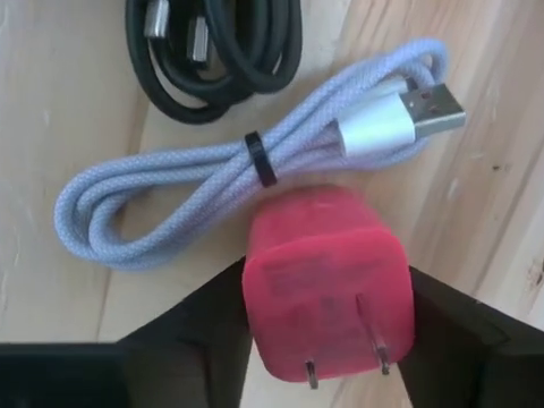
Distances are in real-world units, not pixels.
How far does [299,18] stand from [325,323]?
68mm

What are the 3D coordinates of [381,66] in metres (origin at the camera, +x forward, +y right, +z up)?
(0.083, 0.025, 0.031)

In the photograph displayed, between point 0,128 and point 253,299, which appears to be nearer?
point 253,299

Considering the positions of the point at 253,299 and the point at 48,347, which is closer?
the point at 48,347

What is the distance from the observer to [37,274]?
0.104 m

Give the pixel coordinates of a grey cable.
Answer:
(226,180)

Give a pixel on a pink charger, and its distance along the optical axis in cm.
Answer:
(329, 296), 7.3 cm

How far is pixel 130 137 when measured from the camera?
9.9 cm

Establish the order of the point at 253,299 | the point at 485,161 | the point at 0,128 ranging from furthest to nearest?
the point at 485,161, the point at 0,128, the point at 253,299

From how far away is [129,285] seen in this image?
10.9 cm

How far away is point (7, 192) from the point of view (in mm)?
97

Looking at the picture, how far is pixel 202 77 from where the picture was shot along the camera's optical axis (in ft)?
0.281

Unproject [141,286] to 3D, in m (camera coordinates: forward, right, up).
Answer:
(0.109, -0.039, -0.024)

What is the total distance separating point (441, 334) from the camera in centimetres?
7.0

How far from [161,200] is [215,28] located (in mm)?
49

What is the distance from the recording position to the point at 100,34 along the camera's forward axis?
3.60 inches

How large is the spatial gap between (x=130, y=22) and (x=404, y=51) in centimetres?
6.0

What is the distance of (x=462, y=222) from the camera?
12.1 cm

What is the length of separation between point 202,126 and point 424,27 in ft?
0.225
